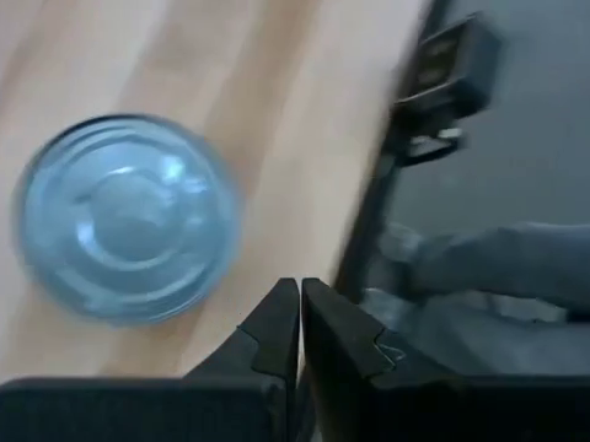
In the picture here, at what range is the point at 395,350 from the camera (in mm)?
67

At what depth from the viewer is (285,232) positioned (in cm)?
21.1

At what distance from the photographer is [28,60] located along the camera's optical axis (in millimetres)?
166

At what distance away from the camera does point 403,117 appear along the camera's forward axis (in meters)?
0.240

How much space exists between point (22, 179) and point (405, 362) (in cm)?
17.1

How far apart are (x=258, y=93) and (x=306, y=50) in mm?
40

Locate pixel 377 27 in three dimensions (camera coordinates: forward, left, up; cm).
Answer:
(24.6, -5.0, 11.7)

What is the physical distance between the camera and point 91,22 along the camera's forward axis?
0.178 meters

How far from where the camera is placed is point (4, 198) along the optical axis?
0.159 metres

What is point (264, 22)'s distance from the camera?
8.45 inches

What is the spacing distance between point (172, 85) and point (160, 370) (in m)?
0.137

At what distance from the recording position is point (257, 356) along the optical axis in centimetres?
6.3

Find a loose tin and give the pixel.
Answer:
(127, 215)

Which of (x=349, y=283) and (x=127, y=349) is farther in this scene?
(x=349, y=283)

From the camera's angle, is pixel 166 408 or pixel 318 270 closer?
pixel 166 408

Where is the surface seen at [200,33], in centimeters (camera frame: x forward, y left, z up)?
(19.9, 4.8, 9.5)

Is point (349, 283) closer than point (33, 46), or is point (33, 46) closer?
point (33, 46)
